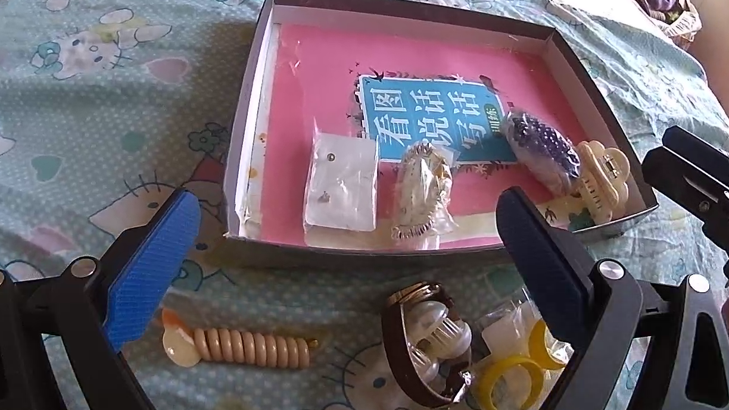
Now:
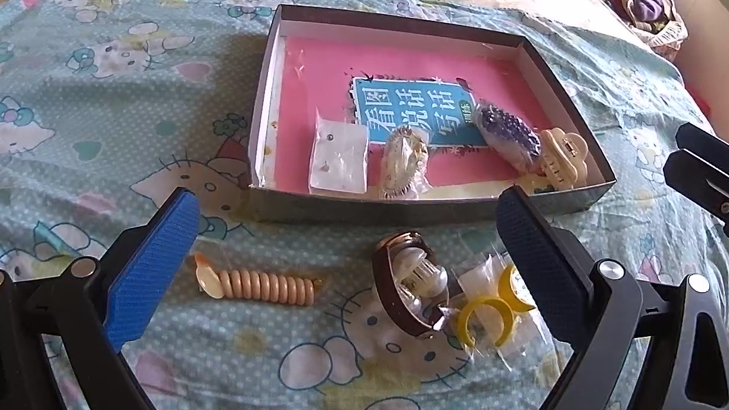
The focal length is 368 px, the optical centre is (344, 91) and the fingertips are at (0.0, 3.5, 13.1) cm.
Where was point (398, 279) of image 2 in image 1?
[413, 341]
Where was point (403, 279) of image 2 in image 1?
[419, 342]
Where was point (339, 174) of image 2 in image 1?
[342, 207]
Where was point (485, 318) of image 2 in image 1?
[510, 377]
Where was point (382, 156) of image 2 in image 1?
[395, 180]
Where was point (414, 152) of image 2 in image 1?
[436, 177]
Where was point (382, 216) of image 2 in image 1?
[395, 261]
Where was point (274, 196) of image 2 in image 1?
[258, 242]
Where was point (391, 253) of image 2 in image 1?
[405, 309]
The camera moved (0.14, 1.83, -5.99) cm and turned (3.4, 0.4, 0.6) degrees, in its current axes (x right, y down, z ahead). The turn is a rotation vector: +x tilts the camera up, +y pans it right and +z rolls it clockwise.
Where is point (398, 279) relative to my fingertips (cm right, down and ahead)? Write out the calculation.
In image 1: (413, 341)
Lens distortion: too large to triangulate
Depth by eye ≈ 20.0 cm
Right of the camera ≈ 3.2 cm
Down from the camera ≈ 11.4 cm
Offset = (right, down, depth) − fingertips = (3.2, 11.4, 20.0) − (0.0, 3.5, 13.1) = (3.2, 7.9, 6.9) cm
Between the fingers? no
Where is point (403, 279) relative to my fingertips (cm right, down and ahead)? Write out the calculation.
In image 1: (419, 342)
Lens distortion: too large to triangulate
Depth by eye ≈ 20.0 cm
Right of the camera ≈ 3.6 cm
Down from the camera ≈ 11.4 cm
Offset = (right, down, depth) − fingertips = (3.6, 11.4, 20.0) − (0.0, 3.5, 13.1) = (3.6, 7.9, 6.9) cm
Between the fingers? no
